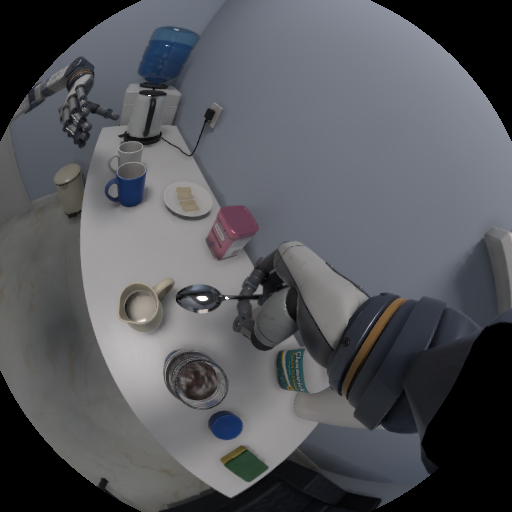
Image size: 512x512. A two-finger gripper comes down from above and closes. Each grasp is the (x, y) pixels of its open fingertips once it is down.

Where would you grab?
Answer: [[228, 472], [257, 452]]

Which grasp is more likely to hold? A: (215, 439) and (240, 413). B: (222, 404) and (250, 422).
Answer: A

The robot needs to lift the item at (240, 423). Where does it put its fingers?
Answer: [[208, 434], [239, 412]]

